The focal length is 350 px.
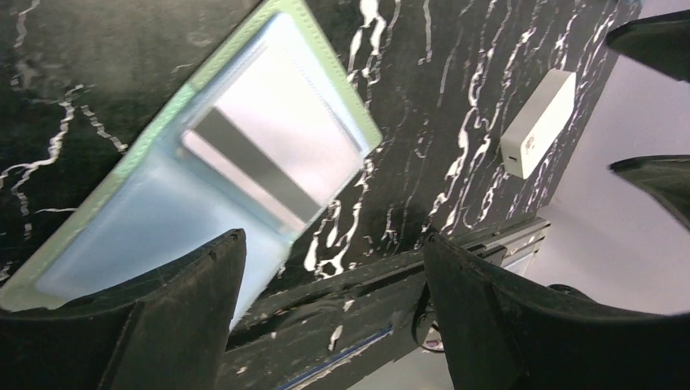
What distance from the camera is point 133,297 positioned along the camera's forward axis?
0.256 feet

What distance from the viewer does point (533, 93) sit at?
35.8 centimetres

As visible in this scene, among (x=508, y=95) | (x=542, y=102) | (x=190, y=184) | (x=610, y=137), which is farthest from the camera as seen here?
(x=610, y=137)

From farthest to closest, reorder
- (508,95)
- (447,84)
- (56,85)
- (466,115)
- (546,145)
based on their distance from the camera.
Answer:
(546,145), (508,95), (466,115), (447,84), (56,85)

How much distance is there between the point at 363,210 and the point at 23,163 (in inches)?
7.14

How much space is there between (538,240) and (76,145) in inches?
27.25

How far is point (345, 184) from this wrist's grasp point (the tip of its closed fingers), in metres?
0.061

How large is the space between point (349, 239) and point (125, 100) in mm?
165

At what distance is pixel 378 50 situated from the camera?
19.4 cm

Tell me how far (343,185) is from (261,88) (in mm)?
78

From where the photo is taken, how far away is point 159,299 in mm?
79

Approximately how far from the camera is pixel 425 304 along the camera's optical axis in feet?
1.276

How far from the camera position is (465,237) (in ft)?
1.316

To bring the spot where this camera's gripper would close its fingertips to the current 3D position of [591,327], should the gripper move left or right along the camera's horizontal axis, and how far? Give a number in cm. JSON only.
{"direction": "right", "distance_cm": 4.0}

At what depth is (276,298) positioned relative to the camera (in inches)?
9.03

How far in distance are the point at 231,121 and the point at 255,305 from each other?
0.410ft

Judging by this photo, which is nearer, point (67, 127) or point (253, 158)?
point (67, 127)

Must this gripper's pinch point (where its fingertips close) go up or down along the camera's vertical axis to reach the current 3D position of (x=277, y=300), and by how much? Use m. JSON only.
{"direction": "down", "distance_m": 0.049}

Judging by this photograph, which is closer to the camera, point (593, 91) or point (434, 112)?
point (434, 112)

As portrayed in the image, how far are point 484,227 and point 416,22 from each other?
0.974 ft

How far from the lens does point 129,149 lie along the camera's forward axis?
0.130 metres

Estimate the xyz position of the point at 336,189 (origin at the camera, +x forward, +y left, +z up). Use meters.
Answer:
(0.202, 0.001, 0.005)

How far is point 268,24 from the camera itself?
0.459 feet

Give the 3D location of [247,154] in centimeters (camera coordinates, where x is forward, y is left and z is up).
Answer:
(15.5, 4.0, 1.9)

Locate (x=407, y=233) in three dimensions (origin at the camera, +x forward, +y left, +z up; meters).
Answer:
(0.303, -0.059, -0.030)

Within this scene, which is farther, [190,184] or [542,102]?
[542,102]

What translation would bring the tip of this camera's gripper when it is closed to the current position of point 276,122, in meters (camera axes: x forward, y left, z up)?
(0.008, 0.026, 0.052)
